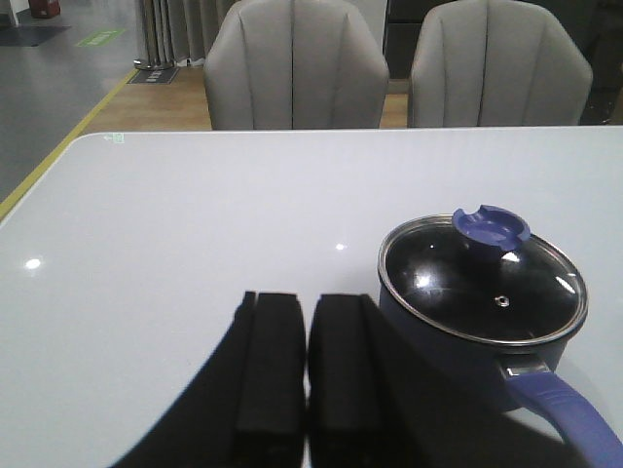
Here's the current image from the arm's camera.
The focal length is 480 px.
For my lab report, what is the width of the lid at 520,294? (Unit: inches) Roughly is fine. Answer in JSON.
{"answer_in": 7}
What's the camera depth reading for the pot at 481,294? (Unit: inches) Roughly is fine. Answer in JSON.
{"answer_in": 15}
